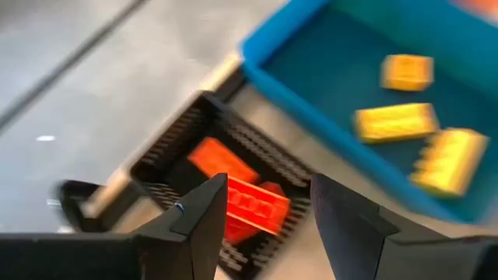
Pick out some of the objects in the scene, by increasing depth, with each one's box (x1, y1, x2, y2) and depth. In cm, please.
- red toy brick: [227, 177, 289, 235]; 22.2 cm
- yellow toy brick: [411, 128, 487, 198]; 23.0 cm
- red toy brick: [224, 182, 285, 244]; 23.7 cm
- yellow toy brick: [356, 103, 439, 143]; 25.4 cm
- red toy brick: [188, 137, 259, 183]; 26.4 cm
- yellow toy brick: [382, 54, 433, 91]; 27.2 cm
- black plastic basket: [131, 93, 311, 279]; 27.9 cm
- blue plastic bin: [243, 0, 498, 222]; 31.1 cm

